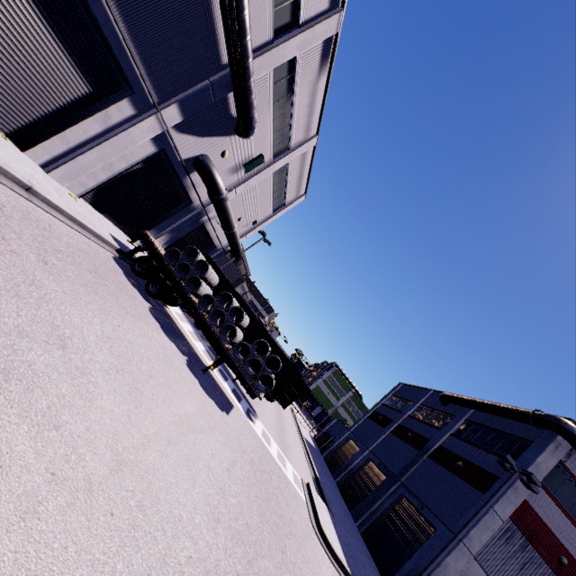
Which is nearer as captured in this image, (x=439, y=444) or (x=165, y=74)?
(x=165, y=74)

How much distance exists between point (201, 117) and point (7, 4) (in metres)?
7.02

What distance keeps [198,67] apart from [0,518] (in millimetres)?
14158

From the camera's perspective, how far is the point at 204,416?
9586 mm

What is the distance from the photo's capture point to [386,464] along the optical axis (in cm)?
2712

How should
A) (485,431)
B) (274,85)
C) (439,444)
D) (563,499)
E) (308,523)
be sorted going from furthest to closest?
(439,444)
(485,431)
(563,499)
(274,85)
(308,523)

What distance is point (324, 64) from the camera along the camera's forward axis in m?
16.0

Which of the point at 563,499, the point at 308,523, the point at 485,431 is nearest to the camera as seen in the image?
the point at 308,523

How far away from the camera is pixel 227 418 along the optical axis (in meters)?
11.7

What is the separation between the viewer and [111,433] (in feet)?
16.3

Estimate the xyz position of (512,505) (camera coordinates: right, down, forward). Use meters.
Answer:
(12.84, 12.43, 16.47)

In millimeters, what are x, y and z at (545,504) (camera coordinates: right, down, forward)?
(15010, 12600, 16766)

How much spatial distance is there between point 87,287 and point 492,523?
23162mm

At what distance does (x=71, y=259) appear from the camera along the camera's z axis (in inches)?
330

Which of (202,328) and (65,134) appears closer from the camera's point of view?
(65,134)

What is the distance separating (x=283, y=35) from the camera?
12.9 m

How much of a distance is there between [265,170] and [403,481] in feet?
88.0

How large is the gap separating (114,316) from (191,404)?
3.59 m

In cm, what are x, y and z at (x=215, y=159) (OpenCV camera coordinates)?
(-419, -741, 1664)

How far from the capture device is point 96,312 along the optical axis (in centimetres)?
755

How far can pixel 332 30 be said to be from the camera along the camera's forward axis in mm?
14133

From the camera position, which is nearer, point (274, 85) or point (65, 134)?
point (65, 134)

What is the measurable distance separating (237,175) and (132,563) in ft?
62.7
